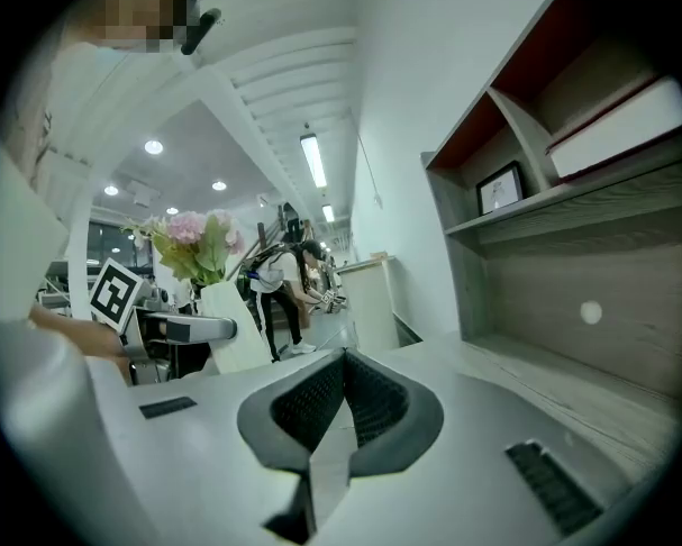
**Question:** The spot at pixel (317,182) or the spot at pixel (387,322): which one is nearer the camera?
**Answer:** the spot at pixel (387,322)

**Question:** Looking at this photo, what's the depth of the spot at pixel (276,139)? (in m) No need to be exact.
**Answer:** 1.8 metres

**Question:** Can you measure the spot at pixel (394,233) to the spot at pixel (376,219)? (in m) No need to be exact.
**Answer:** 0.5 metres

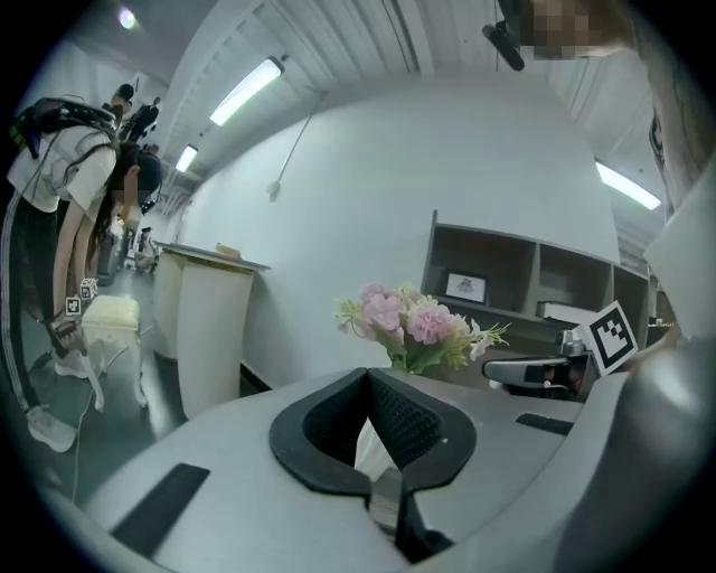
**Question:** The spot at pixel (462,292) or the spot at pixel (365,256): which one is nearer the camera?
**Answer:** the spot at pixel (462,292)

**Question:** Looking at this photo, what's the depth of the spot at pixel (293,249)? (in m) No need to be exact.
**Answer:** 0.9 metres

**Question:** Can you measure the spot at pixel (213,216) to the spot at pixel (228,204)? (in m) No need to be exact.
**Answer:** 0.4 metres

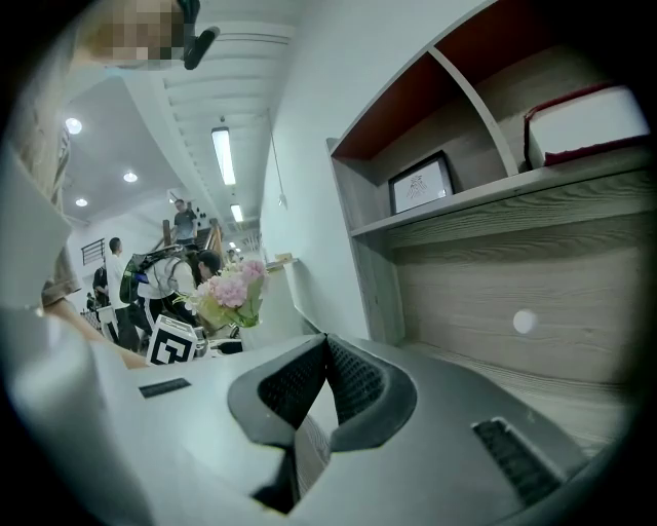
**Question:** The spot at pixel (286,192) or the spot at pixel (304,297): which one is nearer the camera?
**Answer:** the spot at pixel (286,192)

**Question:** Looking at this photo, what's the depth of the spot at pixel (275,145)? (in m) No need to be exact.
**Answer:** 1.3 metres

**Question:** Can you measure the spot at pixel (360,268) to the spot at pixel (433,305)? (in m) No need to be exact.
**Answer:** 0.2 metres

